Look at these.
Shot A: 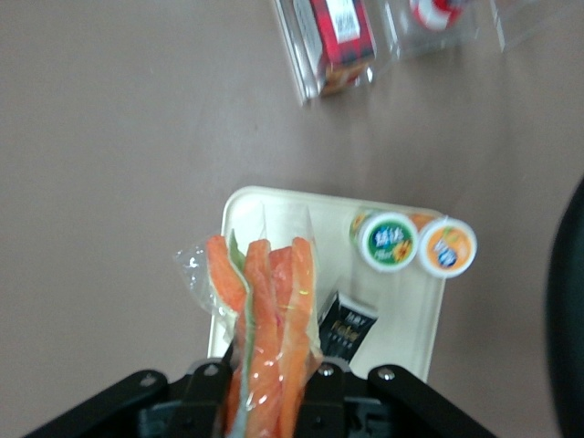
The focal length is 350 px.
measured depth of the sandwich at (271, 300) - 14.6 centimeters
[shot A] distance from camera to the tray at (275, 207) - 40.7 centimeters
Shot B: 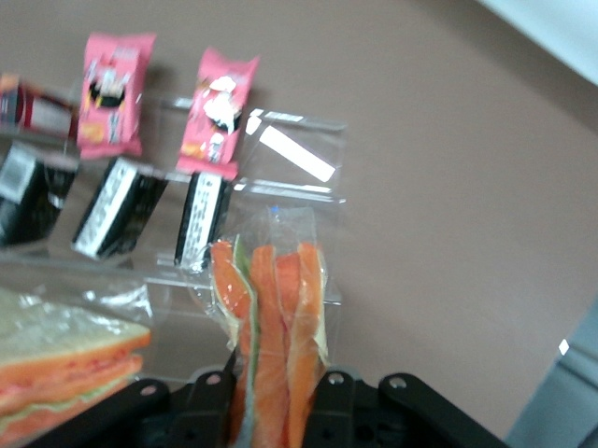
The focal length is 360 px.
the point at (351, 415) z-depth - 8.5 centimeters
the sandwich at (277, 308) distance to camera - 13.4 centimeters
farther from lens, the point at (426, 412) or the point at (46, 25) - The point at (46, 25)
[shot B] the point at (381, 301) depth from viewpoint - 42.6 centimeters
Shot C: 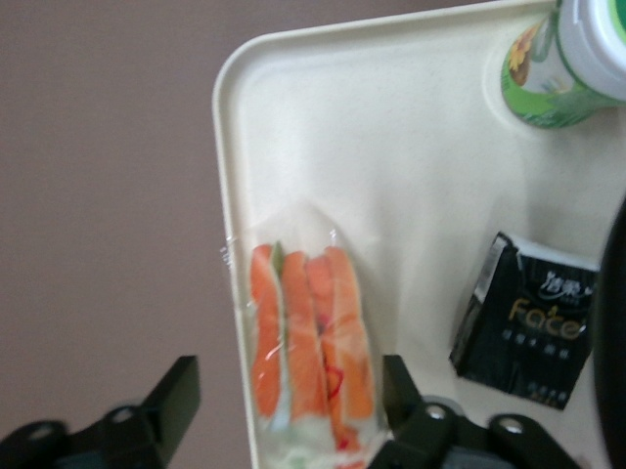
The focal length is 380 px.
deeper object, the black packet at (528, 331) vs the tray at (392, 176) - The tray
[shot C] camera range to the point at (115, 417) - 9.9 centimeters
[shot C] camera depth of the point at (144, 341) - 23.5 centimeters
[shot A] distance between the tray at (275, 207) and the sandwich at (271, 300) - 26.5 centimeters
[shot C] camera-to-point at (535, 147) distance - 18.7 centimeters
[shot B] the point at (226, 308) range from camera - 14.1 centimeters
